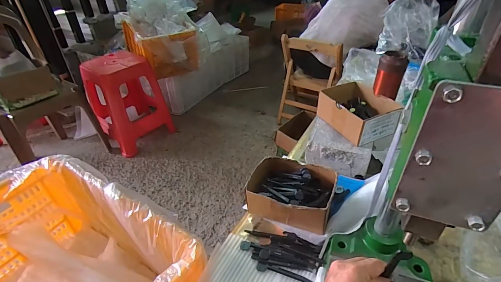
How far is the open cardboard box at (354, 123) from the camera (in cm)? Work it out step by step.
Edge pixels: (319, 94), (394, 132)
Actual size: about 20.6 cm
Size in the image = sqrt((394 - 319)^2 + (132 - 94)^2) = 84 px
Focal length: about 270 px
Distance from the camera = focal length * actual size / size in the image = 270 * 20.6 / 84 = 66.2 cm
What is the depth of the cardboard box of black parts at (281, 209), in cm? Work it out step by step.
Edge pixels: (246, 183), (331, 204)
Actual size: about 18.2 cm
Size in the image = sqrt((331 - 246)^2 + (204 - 183)^2) = 88 px
Distance from the camera = focal length * actual size / size in the image = 270 * 18.2 / 88 = 55.8 cm
